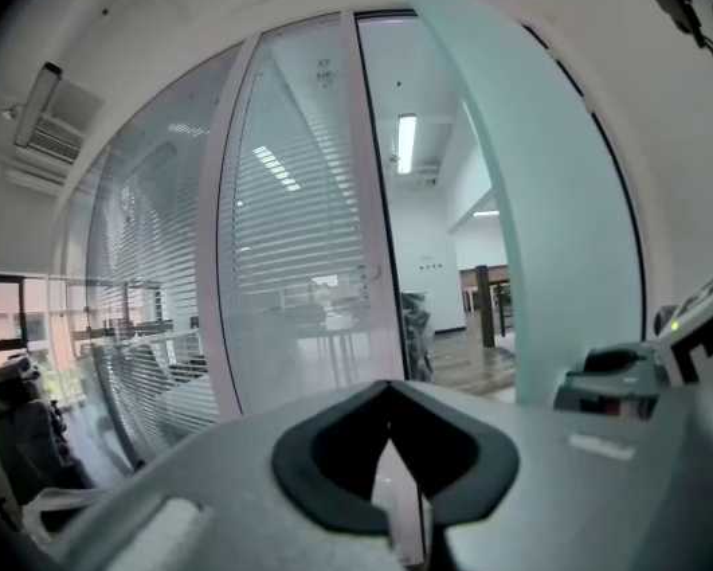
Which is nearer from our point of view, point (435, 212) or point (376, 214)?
point (376, 214)

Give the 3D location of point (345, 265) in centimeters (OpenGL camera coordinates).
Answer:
(-2.2, 4.1, -40.6)

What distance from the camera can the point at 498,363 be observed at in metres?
1.885

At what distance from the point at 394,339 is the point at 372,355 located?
5.5 centimetres

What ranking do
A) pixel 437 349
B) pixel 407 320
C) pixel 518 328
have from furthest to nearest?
pixel 437 349 → pixel 407 320 → pixel 518 328

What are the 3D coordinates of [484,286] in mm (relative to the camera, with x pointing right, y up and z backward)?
(1740, -23, -2441)

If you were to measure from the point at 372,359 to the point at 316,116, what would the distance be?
59.5 centimetres

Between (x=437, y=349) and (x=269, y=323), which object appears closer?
(x=269, y=323)

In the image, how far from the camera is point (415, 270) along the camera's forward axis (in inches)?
145.79

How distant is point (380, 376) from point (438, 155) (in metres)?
3.784

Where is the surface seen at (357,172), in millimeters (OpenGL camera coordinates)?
(-1, 244, -402)

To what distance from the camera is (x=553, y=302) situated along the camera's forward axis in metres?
0.342

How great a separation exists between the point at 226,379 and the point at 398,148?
2658 mm

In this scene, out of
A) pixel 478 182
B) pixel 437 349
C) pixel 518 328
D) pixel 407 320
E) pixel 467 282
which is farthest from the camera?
pixel 467 282

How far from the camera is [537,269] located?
1.157ft

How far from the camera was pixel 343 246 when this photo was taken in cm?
40.7

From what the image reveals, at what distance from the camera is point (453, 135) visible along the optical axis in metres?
2.291

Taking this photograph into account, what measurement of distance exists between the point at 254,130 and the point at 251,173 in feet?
0.477

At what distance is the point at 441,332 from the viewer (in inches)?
142.03

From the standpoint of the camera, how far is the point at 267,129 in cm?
44.1

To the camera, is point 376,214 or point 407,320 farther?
point 407,320

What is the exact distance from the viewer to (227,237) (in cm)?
44.5

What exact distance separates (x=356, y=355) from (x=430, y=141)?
11.372 ft
